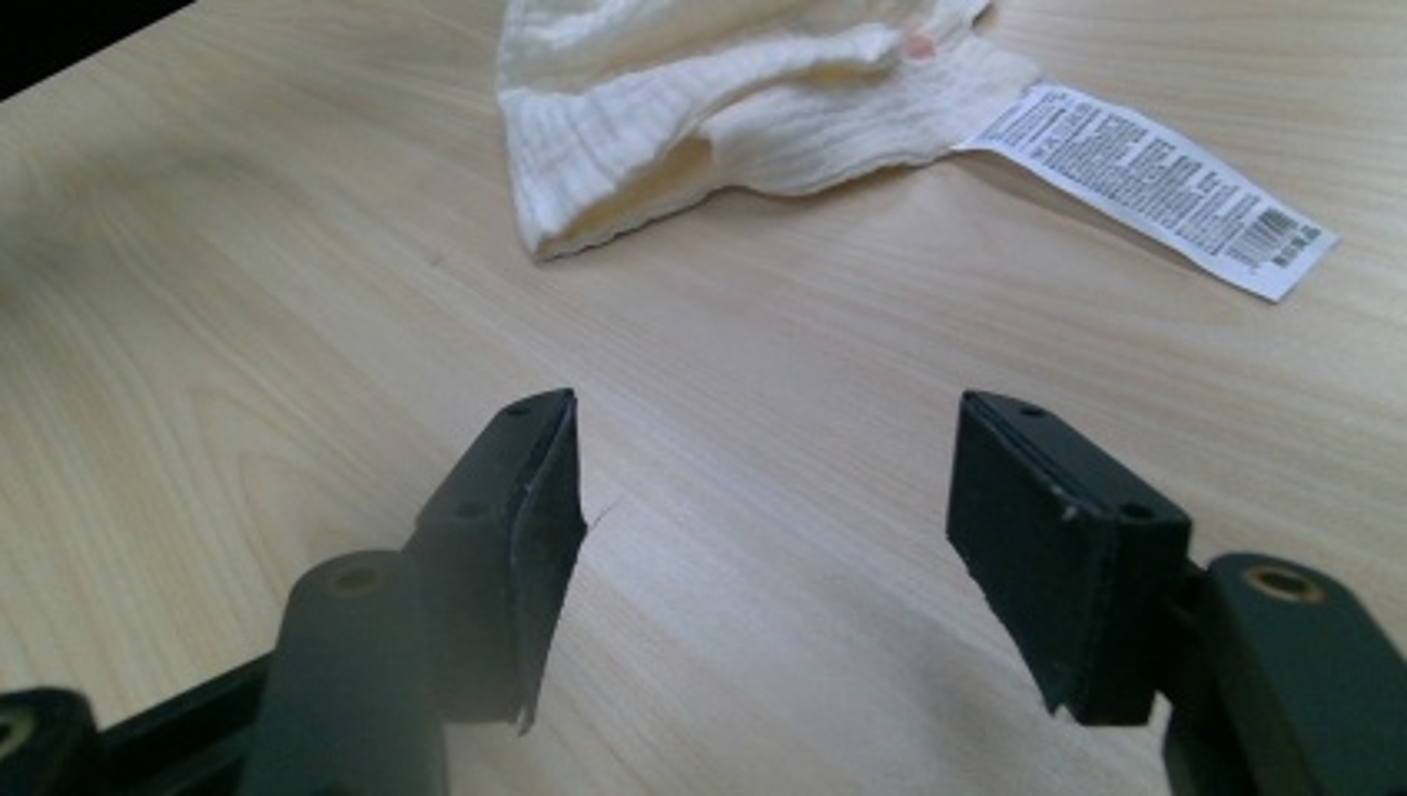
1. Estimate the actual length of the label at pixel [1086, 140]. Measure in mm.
Maybe 86 millimetres.
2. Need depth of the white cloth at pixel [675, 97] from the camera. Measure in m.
The white cloth at pixel [675, 97] sits about 0.207 metres away.
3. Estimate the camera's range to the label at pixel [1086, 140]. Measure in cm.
About 19.5 centimetres.
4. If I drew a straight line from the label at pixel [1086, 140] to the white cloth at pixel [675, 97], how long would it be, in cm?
That's roughly 11.4 centimetres.
